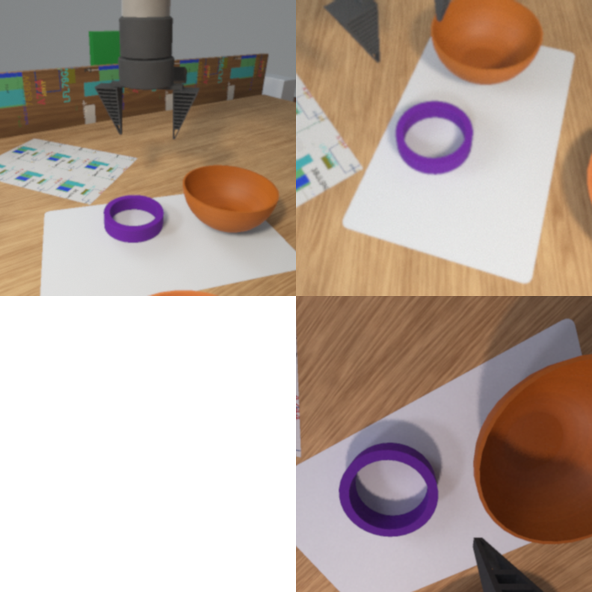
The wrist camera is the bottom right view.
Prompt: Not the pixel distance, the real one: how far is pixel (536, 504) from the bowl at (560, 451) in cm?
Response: 6.0 cm

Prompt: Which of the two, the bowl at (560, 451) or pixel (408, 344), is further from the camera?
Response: The bowl at (560, 451)

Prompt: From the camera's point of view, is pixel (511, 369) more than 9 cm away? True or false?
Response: True

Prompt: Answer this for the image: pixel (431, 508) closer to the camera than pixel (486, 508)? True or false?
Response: False

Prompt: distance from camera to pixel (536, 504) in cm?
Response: 21.9 cm

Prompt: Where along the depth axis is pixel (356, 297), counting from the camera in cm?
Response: 17.2 cm

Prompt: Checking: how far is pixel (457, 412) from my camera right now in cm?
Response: 20.9 cm

